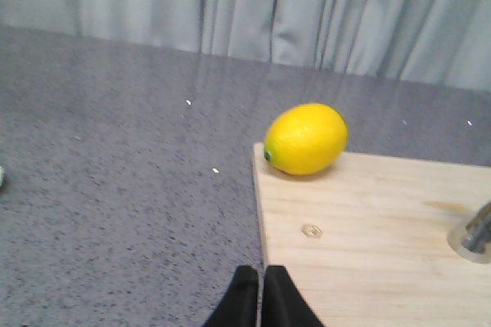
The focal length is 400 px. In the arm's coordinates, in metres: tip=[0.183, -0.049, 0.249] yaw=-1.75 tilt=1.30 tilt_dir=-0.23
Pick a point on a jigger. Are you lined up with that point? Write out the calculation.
Jigger: at (473, 240)
Going straight down, the gripper lands: below the picture
Error right in the picture: about 0.203 m
Error up in the picture: about 0.170 m
Picture right, in the arm's axes = (cos(yaw), sin(yaw)) = (cos(-1.75), sin(-1.75)) = (-0.178, -0.984)
Picture up, in the arm's axes = (-sin(yaw), cos(yaw)) = (0.984, -0.178)
Move = error right * picture right + error up * picture up = 0.203 * (-0.178, -0.984) + 0.170 * (0.984, -0.178) = (0.131, -0.230) m
New position = tip + move = (0.183, -0.049) + (0.131, -0.230) = (0.314, -0.279) m
Length of the move = sqrt(0.131^2 + (-0.230)^2) = 0.265 m
Lined up (within 0.02 m)? 0.265 >= 0.02, so no
